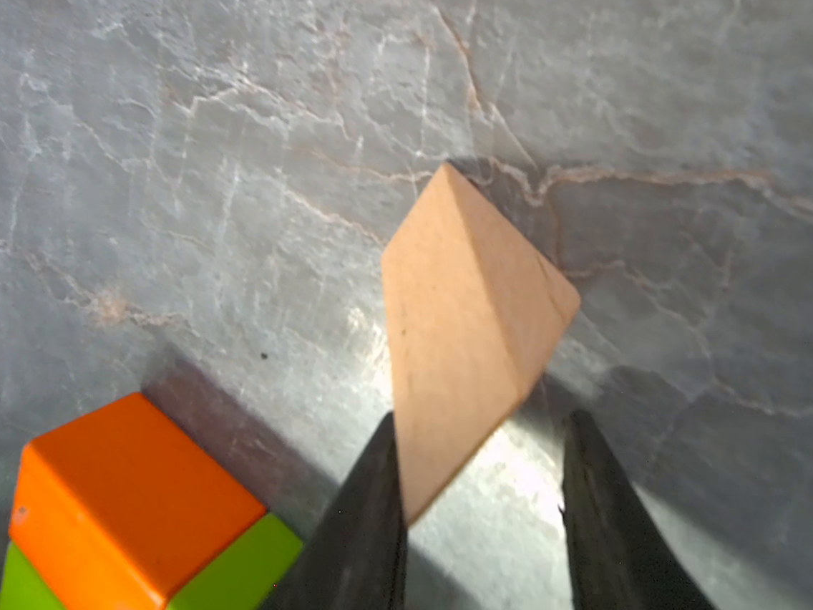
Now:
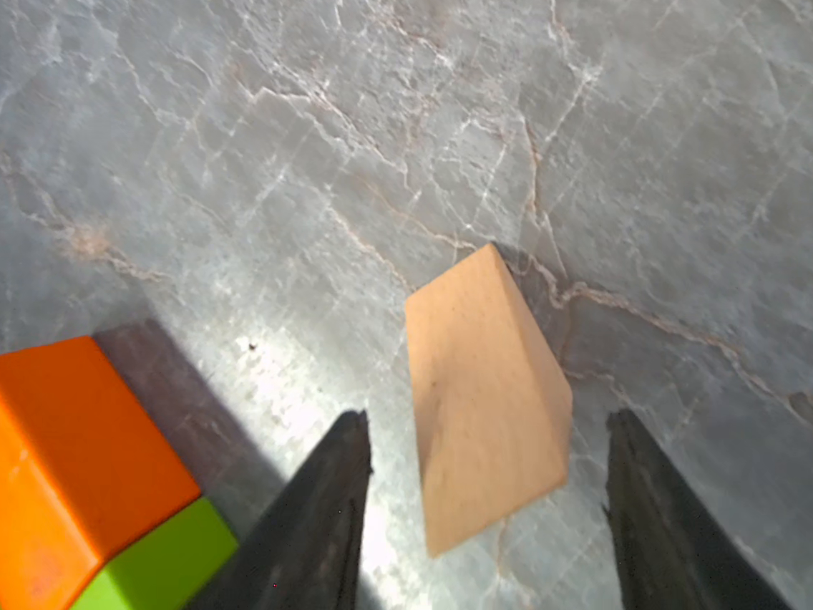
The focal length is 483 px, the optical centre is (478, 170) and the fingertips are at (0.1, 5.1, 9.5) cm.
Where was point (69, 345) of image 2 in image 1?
[115, 406]
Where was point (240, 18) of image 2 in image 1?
[156, 39]
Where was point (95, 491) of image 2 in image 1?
[151, 535]
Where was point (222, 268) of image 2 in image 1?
[217, 289]
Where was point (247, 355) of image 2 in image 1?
[263, 365]
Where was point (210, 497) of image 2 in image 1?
[275, 511]
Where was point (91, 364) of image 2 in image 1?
[140, 417]
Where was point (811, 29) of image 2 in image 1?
out of view
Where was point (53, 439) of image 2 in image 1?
[104, 497]
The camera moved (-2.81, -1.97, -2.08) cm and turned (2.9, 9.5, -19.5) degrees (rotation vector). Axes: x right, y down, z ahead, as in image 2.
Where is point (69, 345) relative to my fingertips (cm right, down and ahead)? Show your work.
In image 1: (115, 406)
Lens distortion: small
Without the rotation = (115, 406) rotated by (-2.9, -9.5, 19.5) degrees = (-119, 303)
Shift in x = -119 - 69 = -188 px
Pixels from centre = -119 - 478 = -597 px
Depth = (focal length · move right - pixels from centre · move ahead) / shift = (483 · (-2.81) - (-597) · (-2.08)) / (-188) = (-1357.23 - 1241.76) / (-188) = -2598.99 / (-188) = 13.8 cm
Right of the camera ≈ -11.8 cm
Down from the camera ≈ 4.7 cm
Offset = (right, down, depth) - fingertips = (-11.8, 4.7, 13.8) - (0.1, 5.1, 9.5) = (-11.9, -0.4, 4.3) cm
Between the fingers? no
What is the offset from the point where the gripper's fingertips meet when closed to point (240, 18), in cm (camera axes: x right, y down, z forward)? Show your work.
In image 1: (156, 39)
Lens distortion: small
Without the rotation = (156, 39) rotated by (-2.9, -9.5, 19.5) degrees = (104, -75)
Shift in x = 104 - 240 = -136 px
Pixels from centre = 104 - 478 = -374 px
Depth = (focal length · move right - pixels from centre · move ahead) / shift = (483 · (-2.81) - (-374) · (-2.08)) / (-136) = (-1357.23 - 777.92) / (-136) = -2135.15 / (-136) = 15.7 cm
Right of the camera ≈ -7.8 cm
Down from the camera ≈ -4.6 cm
Offset = (right, down, depth) - fingertips = (-7.8, -4.6, 15.7) - (0.1, 5.1, 9.5) = (-7.9, -9.7, 6.2) cm
Between the fingers? no
